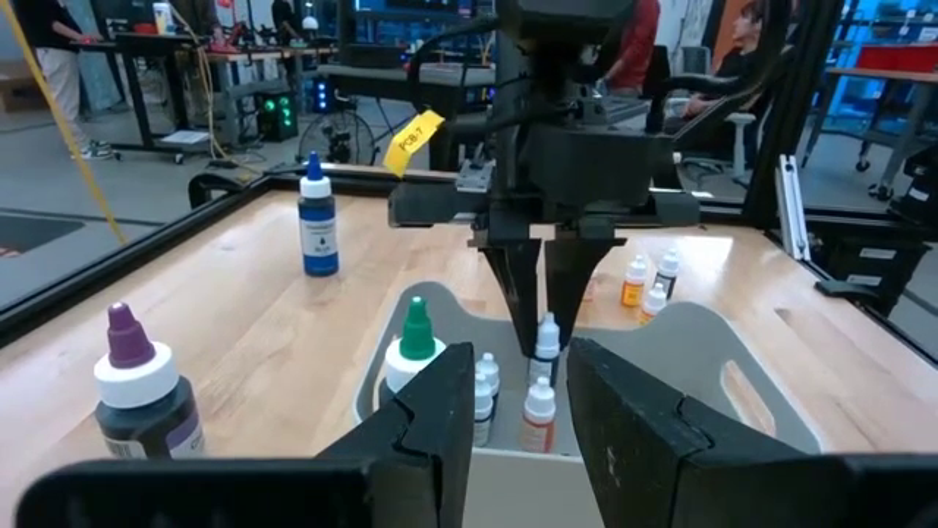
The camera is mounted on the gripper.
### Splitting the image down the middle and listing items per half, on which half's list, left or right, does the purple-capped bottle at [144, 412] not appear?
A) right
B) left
A)

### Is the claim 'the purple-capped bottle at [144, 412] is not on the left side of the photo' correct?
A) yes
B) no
B)

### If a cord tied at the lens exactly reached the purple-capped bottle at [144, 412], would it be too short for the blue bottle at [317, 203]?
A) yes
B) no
A)

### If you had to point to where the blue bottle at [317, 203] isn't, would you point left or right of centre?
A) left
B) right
B)

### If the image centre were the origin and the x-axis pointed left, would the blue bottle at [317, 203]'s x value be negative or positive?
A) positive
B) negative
A)

